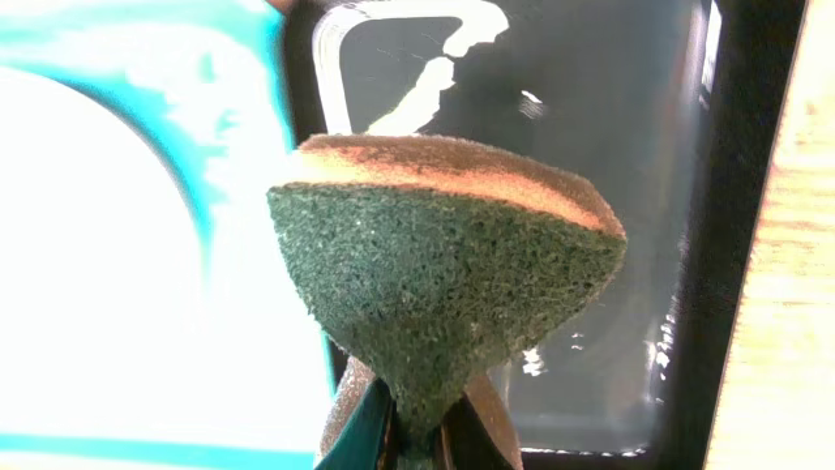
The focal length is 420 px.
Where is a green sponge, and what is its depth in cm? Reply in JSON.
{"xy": [445, 268], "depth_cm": 6.7}
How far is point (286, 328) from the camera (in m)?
0.26
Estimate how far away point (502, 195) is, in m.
0.07
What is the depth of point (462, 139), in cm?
20.2
